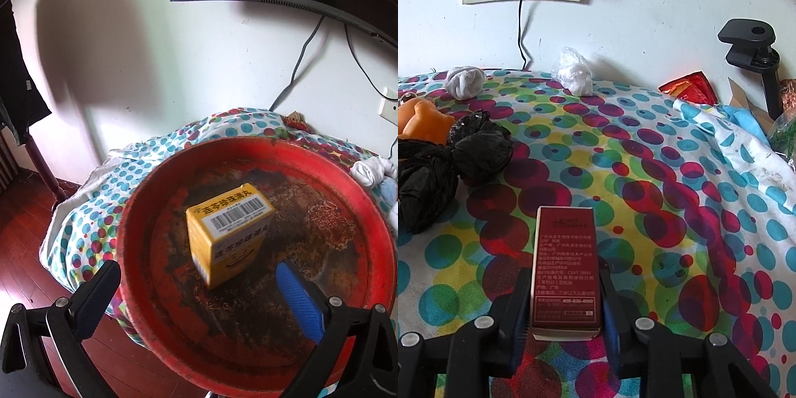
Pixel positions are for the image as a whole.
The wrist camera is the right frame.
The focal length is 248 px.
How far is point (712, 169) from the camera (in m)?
0.206
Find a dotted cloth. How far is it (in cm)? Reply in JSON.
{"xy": [647, 190], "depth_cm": 18.0}
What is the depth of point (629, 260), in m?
0.141
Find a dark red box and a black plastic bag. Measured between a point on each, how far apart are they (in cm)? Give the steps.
Dark red box: pixel (565, 271), depth ≈ 10.2 cm
Black plastic bag: pixel (438, 170), depth ≈ 13.5 cm
Offset across the image ≈ 9.1 cm
Depth offset = 13.5 - 10.2 = 3.3 cm
Distance = √(offset across the image² + depth offset²) = √(9.1² + 3.3²) = 9.7 cm
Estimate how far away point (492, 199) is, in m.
0.166
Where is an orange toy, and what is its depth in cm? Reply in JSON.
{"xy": [418, 122], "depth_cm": 15.2}
